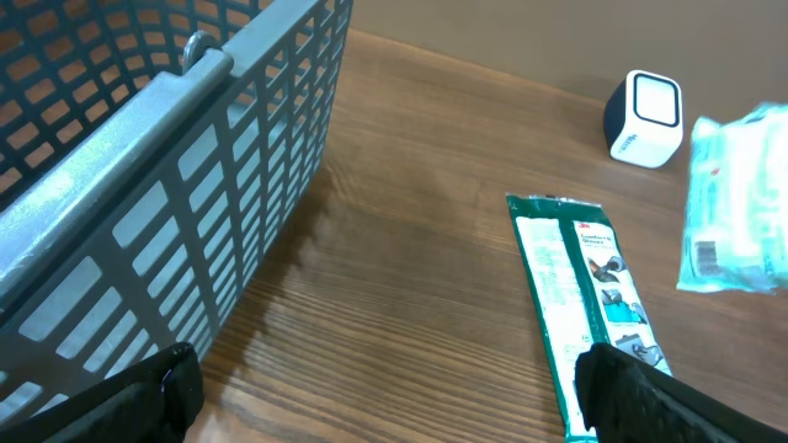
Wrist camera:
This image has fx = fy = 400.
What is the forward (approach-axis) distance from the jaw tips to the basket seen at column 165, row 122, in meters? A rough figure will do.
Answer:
Roughly 0.06 m ahead of the tips.
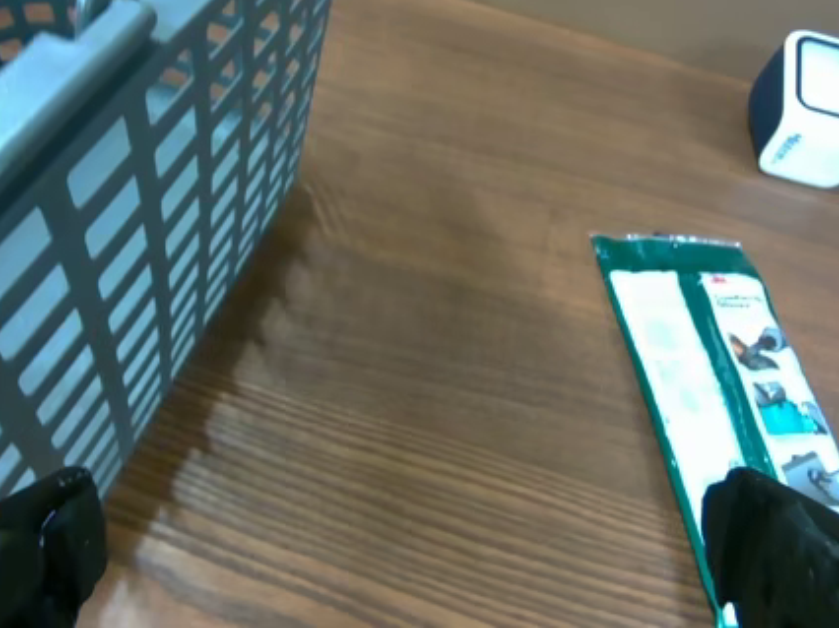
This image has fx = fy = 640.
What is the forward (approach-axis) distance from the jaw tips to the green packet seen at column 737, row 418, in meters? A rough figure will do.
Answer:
Roughly 0.27 m ahead of the tips.
